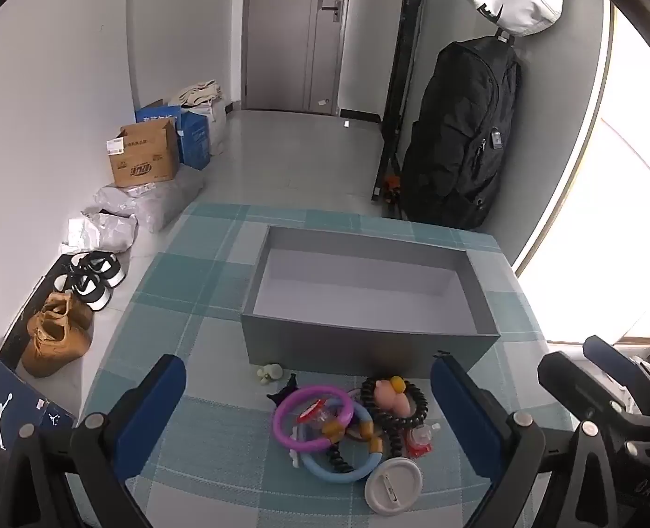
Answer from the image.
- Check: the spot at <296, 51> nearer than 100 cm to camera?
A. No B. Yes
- A. No
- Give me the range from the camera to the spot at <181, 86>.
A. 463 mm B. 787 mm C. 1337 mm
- C. 1337 mm
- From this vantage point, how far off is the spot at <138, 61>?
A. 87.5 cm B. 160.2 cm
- A. 87.5 cm
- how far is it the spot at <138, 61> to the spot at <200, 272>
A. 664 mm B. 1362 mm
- B. 1362 mm
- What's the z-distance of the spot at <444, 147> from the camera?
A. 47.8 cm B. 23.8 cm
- A. 47.8 cm
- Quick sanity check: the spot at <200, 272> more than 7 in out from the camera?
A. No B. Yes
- B. Yes
